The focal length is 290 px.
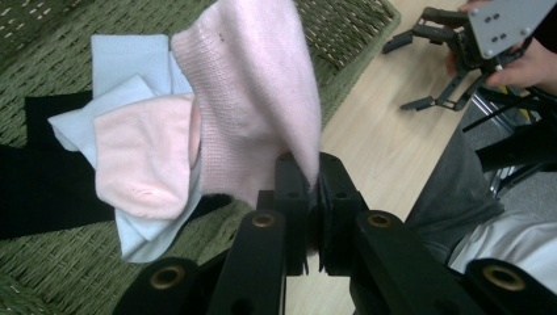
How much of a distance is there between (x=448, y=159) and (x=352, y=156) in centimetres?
22.5

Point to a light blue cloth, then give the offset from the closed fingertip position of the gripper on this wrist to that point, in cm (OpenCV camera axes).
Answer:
(125, 64), offset (-15.7, -9.7, 15.8)

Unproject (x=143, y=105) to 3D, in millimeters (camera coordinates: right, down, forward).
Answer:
(-113, -44, 239)

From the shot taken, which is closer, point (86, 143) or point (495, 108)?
point (86, 143)

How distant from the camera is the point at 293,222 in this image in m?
0.080

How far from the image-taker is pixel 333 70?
35.7 centimetres

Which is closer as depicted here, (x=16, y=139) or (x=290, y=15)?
(x=290, y=15)

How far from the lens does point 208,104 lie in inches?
4.22

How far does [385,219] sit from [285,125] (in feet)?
0.141

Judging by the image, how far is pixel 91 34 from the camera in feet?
0.905

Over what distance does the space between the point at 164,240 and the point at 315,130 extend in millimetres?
211

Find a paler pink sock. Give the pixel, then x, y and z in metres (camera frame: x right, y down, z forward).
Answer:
(145, 158), at (-0.112, 0.000, 0.239)

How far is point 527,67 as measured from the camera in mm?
338

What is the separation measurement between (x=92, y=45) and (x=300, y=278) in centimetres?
31.9

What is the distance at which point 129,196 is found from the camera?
0.774ft

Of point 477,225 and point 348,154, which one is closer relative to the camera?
point 348,154

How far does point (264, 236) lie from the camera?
0.214ft

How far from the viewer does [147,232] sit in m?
0.231

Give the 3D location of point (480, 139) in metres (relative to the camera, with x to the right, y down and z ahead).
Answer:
(0.957, -0.086, 1.344)

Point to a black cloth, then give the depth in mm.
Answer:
(40,190), 238 mm
